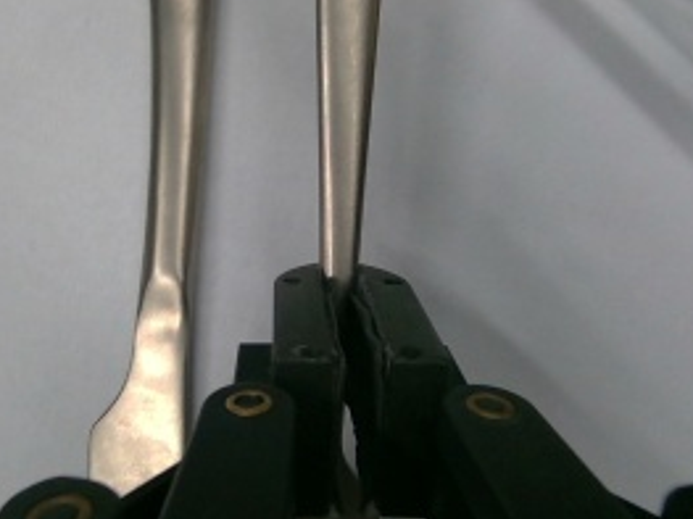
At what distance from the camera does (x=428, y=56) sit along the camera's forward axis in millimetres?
131

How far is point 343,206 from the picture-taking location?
8.7 centimetres

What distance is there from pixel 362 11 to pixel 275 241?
0.178 feet

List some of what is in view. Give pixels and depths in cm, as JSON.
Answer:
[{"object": "metal utensil", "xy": [349, 111], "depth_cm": 8.5}, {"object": "table knife", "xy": [167, 151], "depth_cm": 12.3}]

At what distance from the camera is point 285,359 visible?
7.2cm

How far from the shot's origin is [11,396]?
0.381 ft

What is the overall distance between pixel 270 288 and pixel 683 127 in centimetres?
9.6

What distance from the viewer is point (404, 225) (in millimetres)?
127

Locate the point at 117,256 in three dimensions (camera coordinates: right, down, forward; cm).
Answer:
(-5.1, -0.1, 12.1)

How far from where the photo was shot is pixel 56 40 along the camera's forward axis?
0.413 ft

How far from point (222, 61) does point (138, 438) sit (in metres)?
0.085

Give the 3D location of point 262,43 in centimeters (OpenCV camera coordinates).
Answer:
(-1.9, -4.9, 12.8)

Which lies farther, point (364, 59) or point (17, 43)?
point (17, 43)

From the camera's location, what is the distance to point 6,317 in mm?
118

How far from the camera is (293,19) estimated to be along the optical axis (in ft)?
0.426

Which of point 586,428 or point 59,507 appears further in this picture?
point 586,428

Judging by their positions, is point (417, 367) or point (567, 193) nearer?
point (417, 367)

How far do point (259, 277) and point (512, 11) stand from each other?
3.23 inches
